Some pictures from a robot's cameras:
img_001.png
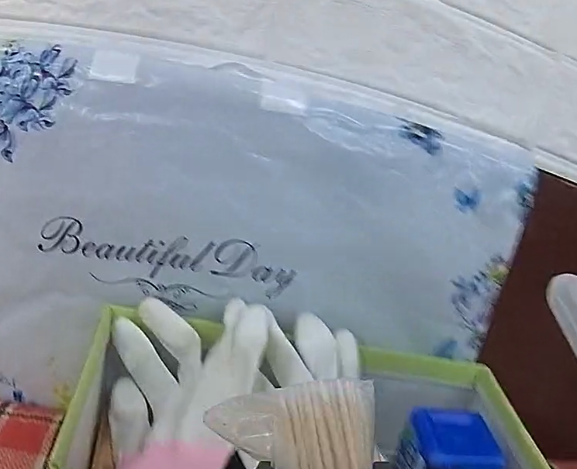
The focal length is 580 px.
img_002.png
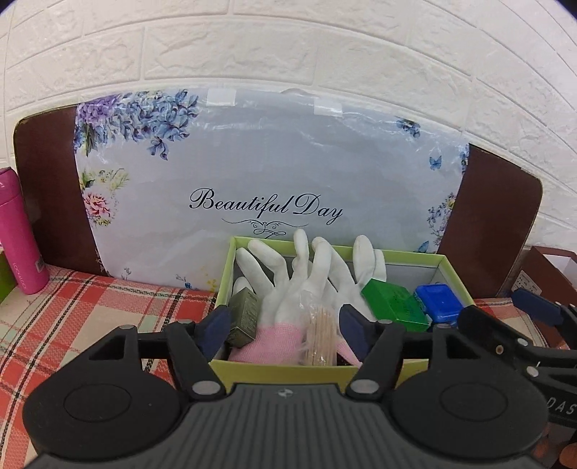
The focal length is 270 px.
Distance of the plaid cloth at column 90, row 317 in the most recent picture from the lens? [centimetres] 27.0 cm
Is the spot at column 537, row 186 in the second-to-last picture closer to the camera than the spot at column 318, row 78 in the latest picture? no
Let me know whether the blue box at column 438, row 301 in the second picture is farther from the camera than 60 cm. no
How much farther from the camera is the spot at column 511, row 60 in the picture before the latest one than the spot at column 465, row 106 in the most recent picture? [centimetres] 13.2 cm
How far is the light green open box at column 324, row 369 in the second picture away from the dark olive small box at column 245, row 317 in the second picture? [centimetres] 9.1 cm
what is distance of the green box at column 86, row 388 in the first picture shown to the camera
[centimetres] 29.2 cm
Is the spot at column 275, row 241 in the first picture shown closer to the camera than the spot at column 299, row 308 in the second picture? no
